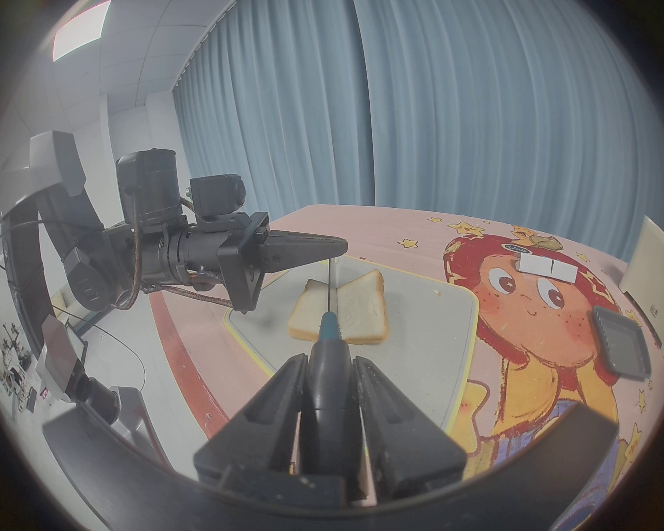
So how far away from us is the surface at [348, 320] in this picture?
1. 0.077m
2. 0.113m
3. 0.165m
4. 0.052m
3.
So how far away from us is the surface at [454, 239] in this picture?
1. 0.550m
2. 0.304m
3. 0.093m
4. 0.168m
2.
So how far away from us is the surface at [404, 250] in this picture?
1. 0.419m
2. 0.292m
2.
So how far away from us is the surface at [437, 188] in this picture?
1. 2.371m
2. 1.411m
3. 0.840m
3.
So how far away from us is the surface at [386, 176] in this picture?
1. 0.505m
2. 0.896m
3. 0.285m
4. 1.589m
2.
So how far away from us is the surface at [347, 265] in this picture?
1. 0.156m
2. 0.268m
2.
